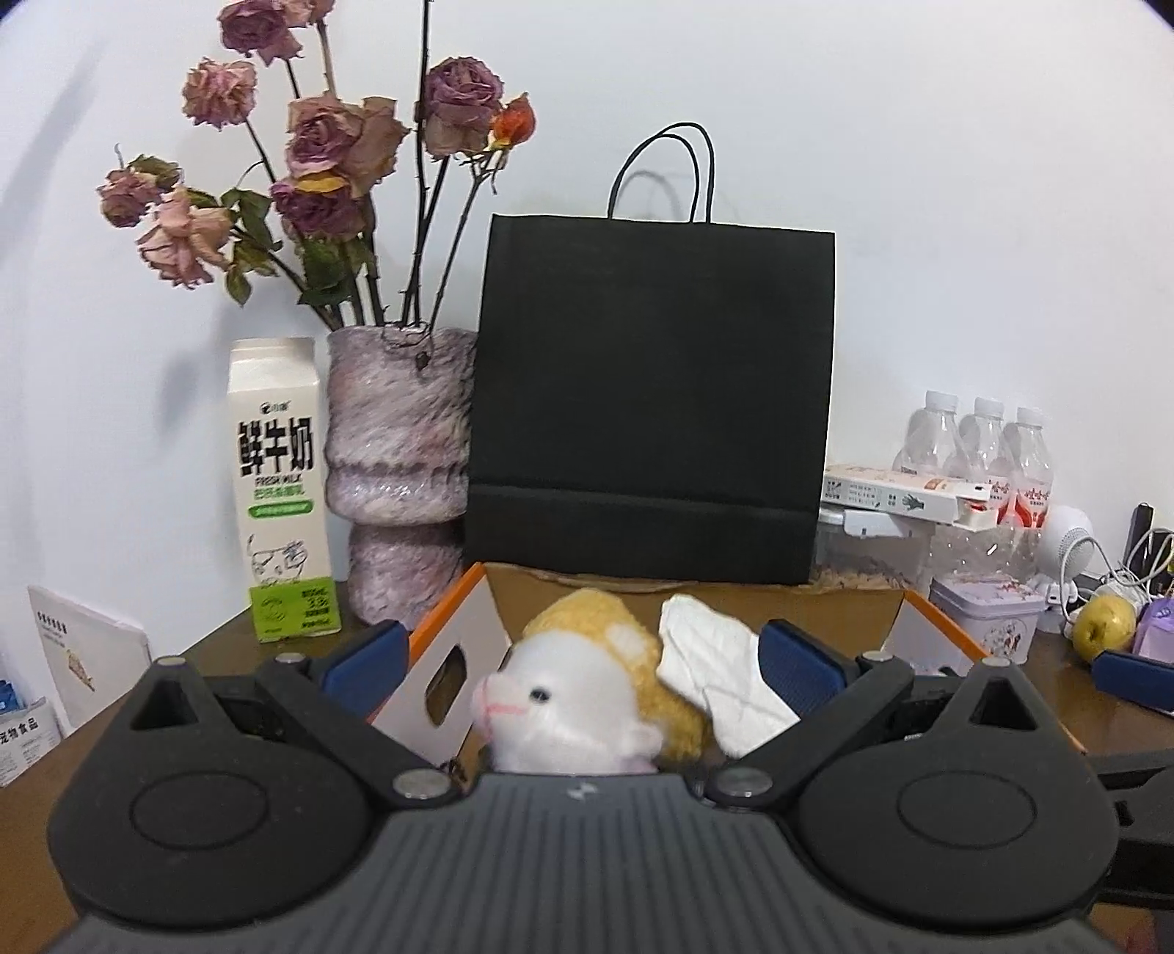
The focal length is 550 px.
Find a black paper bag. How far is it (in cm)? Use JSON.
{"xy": [650, 404], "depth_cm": 37.2}
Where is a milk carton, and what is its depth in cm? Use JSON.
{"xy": [283, 489], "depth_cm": 36.3}
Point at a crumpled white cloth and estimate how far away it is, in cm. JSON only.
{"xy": [723, 679], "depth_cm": 22.9}
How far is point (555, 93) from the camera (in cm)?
42.9
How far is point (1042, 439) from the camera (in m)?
0.417
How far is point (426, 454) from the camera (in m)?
0.387
